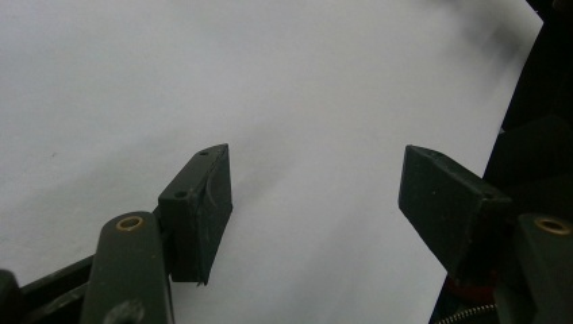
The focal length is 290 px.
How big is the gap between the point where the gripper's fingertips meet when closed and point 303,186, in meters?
0.047

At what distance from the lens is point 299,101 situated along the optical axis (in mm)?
179

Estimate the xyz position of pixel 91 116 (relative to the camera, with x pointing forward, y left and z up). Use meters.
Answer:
(0.126, 0.084, 0.019)

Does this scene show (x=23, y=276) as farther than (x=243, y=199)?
No

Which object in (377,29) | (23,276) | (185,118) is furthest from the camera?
(377,29)

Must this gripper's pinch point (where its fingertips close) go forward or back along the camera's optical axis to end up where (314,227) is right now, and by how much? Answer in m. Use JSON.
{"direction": "forward", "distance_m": 0.040}

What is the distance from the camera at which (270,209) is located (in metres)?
0.146

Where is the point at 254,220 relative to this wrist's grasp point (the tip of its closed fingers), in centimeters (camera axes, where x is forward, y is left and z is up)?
(2.8, 2.5, -2.2)

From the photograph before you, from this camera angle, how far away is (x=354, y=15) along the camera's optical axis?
238 mm

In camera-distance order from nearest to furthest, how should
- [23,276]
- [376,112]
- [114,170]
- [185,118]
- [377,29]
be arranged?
[23,276] < [114,170] < [185,118] < [376,112] < [377,29]

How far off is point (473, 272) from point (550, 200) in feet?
0.664

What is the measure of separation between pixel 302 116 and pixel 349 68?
6.5cm

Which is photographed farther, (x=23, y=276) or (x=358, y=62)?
(x=358, y=62)

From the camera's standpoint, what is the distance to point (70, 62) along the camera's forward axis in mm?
130

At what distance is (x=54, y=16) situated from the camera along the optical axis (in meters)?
0.135

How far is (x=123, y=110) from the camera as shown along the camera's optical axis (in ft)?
0.436

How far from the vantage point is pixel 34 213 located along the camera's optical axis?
0.347ft

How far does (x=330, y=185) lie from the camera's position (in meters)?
0.166

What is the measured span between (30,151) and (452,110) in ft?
0.917

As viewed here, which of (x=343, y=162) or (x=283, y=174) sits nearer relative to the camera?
(x=283, y=174)

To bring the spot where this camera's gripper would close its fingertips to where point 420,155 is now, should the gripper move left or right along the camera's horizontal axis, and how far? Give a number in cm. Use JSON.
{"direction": "right", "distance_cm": 3.4}

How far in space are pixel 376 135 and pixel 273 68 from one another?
3.20 inches

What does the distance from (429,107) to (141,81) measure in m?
0.209

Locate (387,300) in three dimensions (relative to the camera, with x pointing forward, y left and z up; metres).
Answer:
(0.155, -0.054, -0.074)

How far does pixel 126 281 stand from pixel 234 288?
8.4 cm

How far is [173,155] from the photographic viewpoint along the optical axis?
5.31 inches

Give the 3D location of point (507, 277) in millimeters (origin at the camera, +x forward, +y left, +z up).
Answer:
(67, -52, -27)
